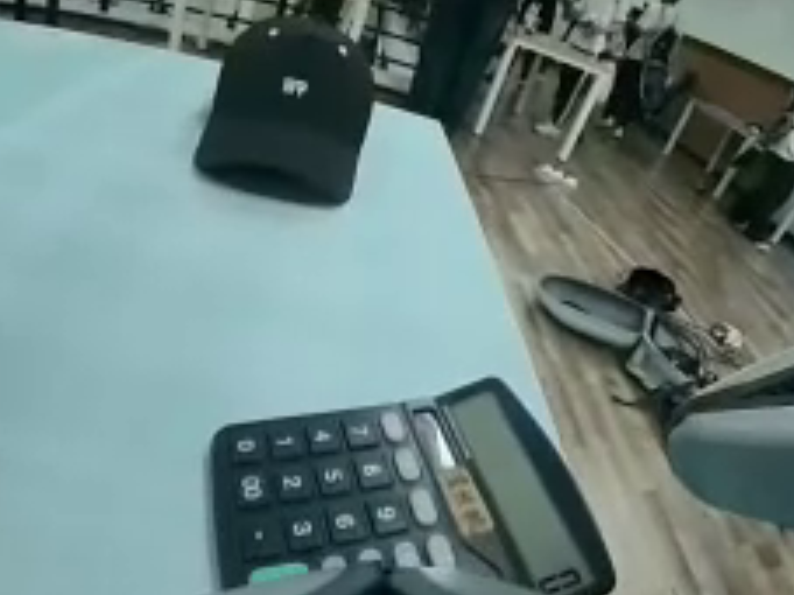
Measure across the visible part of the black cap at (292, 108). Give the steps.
Physical size ≈ 14.5 cm
Edge pixels: (219, 86), (367, 131)
Apparent size = √((367 - 219)² + (131 - 86)²) = 155 px
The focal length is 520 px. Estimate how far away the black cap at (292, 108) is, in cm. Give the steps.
Depth = focal length · physical size / apparent size = 520 · 14.5 / 155 = 48.6 cm
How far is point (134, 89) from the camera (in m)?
0.540
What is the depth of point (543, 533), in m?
0.200
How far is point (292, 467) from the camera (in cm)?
21.2
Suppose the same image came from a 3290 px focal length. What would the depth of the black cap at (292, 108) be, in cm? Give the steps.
Depth = focal length · physical size / apparent size = 3290 · 14.5 / 155 = 307.8 cm
